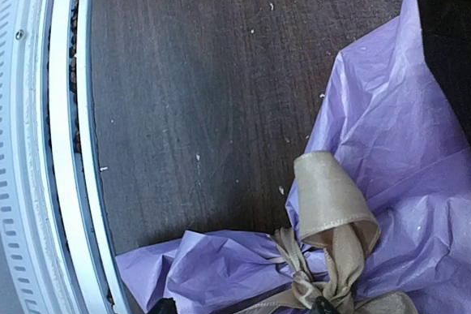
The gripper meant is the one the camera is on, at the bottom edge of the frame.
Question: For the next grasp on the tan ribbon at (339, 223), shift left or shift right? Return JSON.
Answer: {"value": "right"}

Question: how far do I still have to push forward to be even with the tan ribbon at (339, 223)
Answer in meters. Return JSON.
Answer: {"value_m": 0.008}

